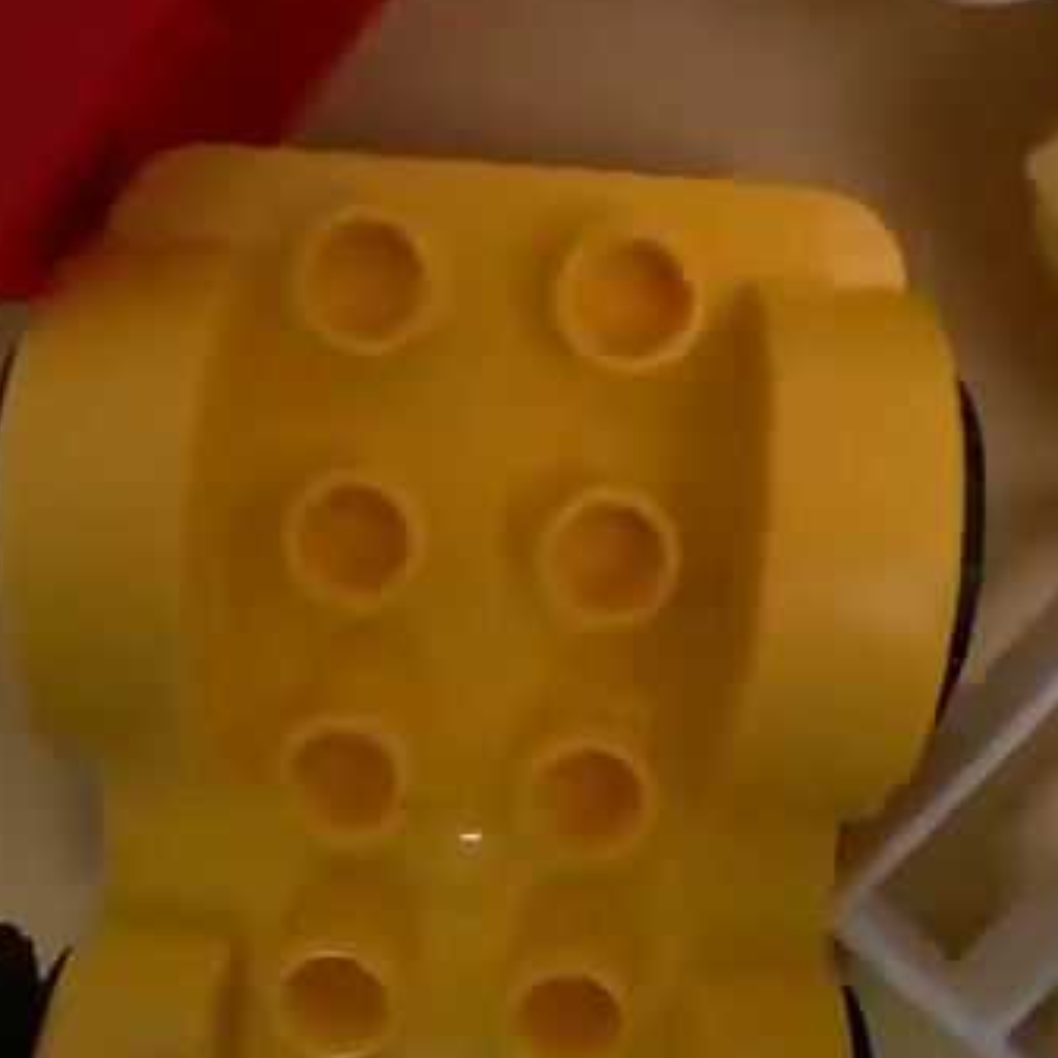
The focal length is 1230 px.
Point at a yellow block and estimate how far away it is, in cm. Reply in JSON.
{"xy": [480, 530], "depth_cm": 7.5}
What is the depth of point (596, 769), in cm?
7.7
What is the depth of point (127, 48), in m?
0.07
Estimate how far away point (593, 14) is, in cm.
9.4
